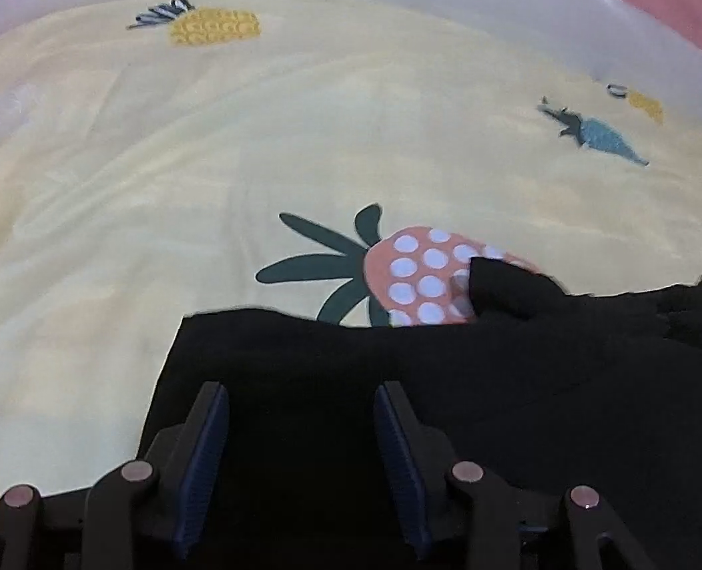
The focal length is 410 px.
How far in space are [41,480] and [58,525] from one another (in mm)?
120

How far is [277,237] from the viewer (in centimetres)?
25.1

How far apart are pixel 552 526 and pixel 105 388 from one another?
0.19 m

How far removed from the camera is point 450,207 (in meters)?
0.29

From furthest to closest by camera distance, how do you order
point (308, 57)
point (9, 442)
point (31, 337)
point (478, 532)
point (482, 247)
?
point (308, 57) > point (482, 247) > point (31, 337) > point (9, 442) > point (478, 532)

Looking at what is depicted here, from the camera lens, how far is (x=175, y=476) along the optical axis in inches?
2.94

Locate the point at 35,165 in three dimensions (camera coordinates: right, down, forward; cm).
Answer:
(-25.9, -10.2, 25.9)

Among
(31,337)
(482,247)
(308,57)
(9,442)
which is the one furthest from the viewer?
(308,57)

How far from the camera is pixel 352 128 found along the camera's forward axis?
0.33 meters

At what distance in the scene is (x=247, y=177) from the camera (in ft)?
0.92

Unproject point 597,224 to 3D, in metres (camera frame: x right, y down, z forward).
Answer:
(0.222, -0.052, 0.318)

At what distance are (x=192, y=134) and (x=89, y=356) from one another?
20.1 centimetres

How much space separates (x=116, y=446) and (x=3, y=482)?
0.07 m

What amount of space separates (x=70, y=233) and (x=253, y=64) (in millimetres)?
260

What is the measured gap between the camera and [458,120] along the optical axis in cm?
36.8

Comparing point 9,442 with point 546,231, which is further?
point 546,231

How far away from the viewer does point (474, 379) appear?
17.3 centimetres

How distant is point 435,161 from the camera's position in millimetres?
323

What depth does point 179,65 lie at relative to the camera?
0.37m

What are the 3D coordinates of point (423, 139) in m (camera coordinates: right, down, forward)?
(0.065, -0.125, 0.338)

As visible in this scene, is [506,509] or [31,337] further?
[31,337]

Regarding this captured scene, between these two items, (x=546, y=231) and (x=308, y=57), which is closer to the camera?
(x=546, y=231)

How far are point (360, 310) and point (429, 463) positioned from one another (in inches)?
5.76
